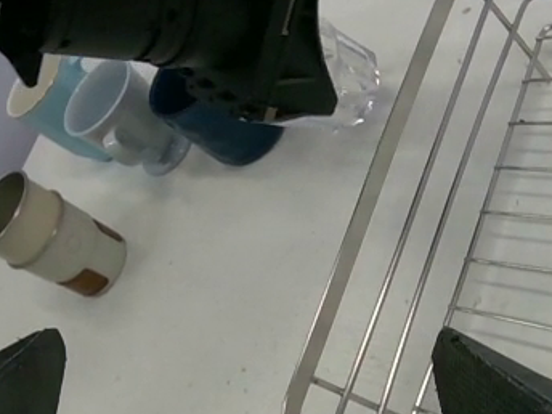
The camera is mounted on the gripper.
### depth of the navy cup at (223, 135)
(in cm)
51.3cm

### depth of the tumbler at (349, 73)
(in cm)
43.6cm

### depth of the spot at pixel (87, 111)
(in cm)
59.6cm

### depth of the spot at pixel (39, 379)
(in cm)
12.5cm

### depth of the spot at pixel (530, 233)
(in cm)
37.1cm

